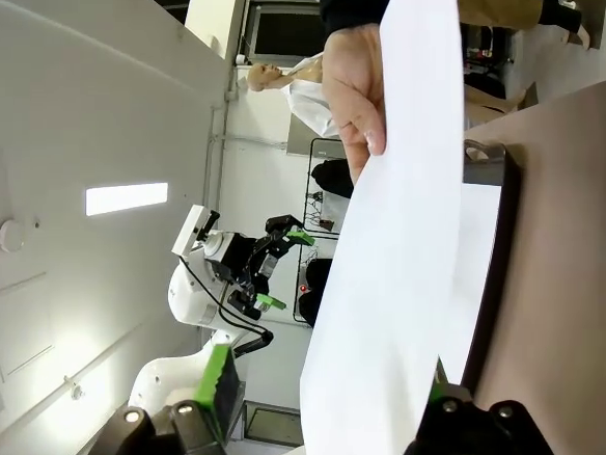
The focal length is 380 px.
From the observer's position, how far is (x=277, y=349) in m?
5.034

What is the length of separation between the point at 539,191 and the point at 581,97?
0.389 ft

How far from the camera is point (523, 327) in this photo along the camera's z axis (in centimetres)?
34.0

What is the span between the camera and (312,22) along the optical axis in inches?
173.87

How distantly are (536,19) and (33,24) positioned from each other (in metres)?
2.451

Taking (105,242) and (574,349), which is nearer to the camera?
(574,349)

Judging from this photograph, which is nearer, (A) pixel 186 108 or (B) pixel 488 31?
(B) pixel 488 31

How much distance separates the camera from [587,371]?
213mm

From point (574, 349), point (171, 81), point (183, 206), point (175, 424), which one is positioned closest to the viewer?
point (175, 424)

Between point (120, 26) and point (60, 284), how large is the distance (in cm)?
176.8

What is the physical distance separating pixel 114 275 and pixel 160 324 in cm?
104.0

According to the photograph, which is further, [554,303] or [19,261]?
[19,261]

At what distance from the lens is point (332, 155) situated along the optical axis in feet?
14.999

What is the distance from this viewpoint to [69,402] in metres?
1.967

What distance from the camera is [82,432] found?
2070 millimetres

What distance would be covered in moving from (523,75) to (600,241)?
2383mm

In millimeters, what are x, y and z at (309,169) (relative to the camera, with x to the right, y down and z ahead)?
(83, -721, 4648)

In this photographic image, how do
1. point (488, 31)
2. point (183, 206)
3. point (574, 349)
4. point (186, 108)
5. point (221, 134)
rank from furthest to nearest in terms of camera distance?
point (221, 134) → point (183, 206) → point (186, 108) → point (488, 31) → point (574, 349)

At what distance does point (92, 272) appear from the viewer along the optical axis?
2.339 metres

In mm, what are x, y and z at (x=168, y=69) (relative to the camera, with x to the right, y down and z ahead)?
(-1210, -1424, 3008)

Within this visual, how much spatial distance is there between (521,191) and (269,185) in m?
4.453

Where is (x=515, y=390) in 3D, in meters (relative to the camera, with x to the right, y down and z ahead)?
(0.225, 0.172, 0.326)

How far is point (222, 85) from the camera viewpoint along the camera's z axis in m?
4.513
